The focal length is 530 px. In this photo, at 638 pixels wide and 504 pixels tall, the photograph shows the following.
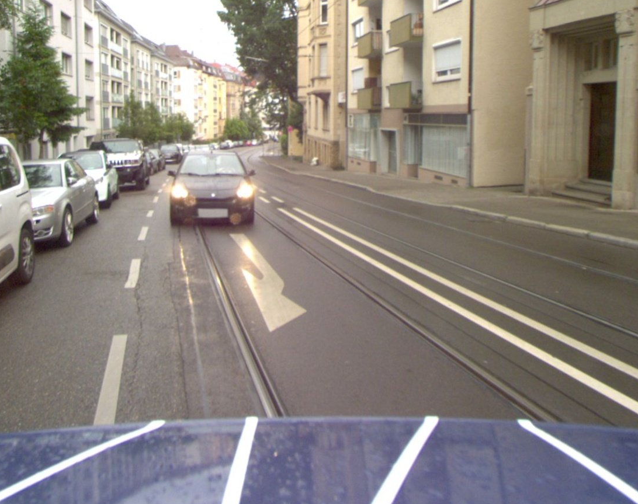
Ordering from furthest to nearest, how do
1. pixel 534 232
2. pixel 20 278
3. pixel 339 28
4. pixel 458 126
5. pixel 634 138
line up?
pixel 339 28
pixel 458 126
pixel 634 138
pixel 534 232
pixel 20 278

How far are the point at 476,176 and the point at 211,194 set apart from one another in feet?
35.3

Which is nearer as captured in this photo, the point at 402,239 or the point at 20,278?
the point at 20,278

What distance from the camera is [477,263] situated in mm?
8028

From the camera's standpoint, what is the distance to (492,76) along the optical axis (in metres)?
17.1

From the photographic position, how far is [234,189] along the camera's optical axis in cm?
1018

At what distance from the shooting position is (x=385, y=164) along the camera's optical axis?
84.5ft

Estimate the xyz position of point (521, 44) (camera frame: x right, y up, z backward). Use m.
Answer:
(6.42, 6.66, -17.05)

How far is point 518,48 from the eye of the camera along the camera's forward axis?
56.0ft

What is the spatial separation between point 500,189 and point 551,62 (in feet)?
17.5

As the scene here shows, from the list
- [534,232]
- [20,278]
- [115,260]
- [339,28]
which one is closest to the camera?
[20,278]

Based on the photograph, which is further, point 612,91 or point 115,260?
point 612,91

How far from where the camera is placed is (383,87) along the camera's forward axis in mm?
24980

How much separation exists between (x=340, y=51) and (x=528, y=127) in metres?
21.3

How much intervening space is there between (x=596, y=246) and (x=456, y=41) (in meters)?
11.4

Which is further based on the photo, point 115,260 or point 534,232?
point 534,232

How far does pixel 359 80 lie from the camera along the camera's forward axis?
94.9 ft

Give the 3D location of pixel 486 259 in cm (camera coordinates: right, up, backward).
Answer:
(238, -5, -828)

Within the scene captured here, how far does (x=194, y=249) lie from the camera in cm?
846

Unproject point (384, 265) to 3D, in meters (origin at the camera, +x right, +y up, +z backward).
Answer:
(0.84, -0.15, -7.62)

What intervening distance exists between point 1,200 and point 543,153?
41.7 feet

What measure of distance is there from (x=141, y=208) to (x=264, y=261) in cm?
740

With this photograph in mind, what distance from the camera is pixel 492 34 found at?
16.7m
